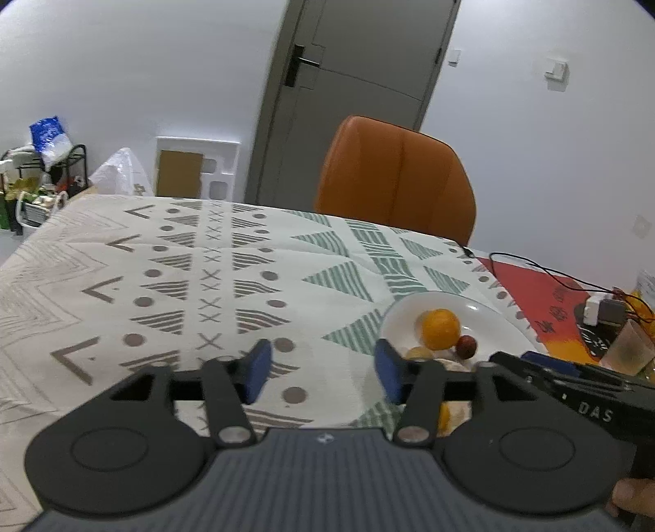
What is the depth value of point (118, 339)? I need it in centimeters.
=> It's about 19.7 centimeters away.
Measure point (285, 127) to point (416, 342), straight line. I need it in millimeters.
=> It's about 1459 millimeters.
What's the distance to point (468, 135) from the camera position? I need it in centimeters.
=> 118.5 centimeters from the camera.
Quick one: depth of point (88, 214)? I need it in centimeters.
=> About 32.4 centimeters from the camera.
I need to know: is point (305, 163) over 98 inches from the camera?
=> no
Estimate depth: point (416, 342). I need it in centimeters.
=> 28.2 centimeters, roughly.
